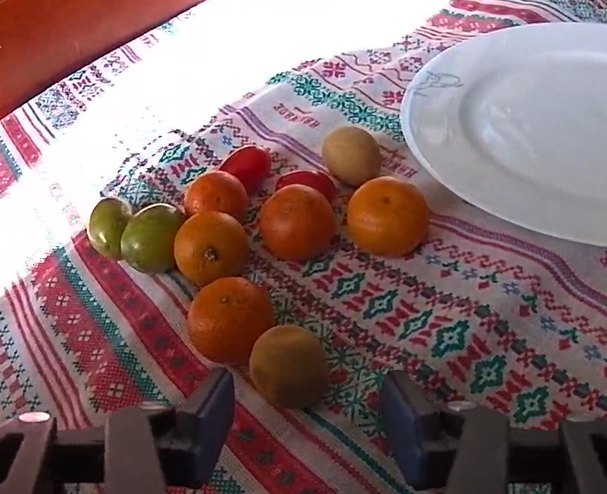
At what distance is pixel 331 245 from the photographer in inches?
9.33

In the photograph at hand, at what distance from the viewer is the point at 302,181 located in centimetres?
25.0

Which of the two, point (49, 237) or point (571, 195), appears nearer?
point (571, 195)

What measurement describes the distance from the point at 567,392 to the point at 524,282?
1.70 inches

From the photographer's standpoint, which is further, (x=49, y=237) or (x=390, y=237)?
(x=49, y=237)

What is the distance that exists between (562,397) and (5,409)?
0.731 ft

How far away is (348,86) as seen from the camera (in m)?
0.336

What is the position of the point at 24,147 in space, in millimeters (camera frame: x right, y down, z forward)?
(-214, -76, 378)

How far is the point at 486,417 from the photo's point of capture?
8.8 centimetres

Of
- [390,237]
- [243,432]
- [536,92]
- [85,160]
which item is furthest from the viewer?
[85,160]

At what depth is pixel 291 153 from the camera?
11.44 inches

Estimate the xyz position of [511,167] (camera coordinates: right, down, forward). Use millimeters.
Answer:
(95, -37, 237)

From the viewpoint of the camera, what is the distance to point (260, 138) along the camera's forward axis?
1.026 ft

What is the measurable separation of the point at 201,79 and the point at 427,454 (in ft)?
1.130

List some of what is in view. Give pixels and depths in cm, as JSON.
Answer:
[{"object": "brown fruit", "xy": [289, 366], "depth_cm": 17.4}, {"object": "plate", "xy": [593, 141], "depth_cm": 23.8}]

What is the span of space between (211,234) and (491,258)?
0.112 m

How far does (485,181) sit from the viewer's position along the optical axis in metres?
0.225

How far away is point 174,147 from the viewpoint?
12.70 inches
